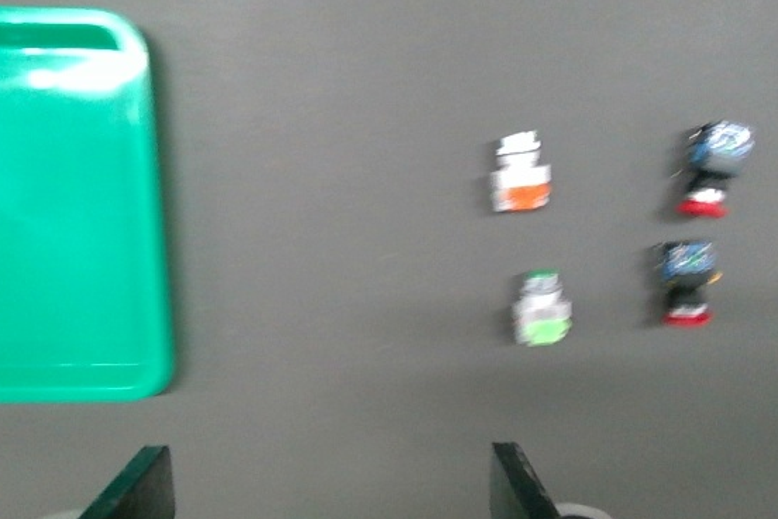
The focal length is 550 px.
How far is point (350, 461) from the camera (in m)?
0.541
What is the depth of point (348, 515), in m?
0.554
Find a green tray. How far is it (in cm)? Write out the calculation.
Location: (42, 302)
Edges: (42, 9), (42, 399)
Apparent span = 399 − 9 = 390 px
Actual span ≈ 33.0 cm
Distance = focal length × actual span / apparent span = 550 × 33.0 / 390 = 46.5 cm
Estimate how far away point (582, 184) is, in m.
0.492
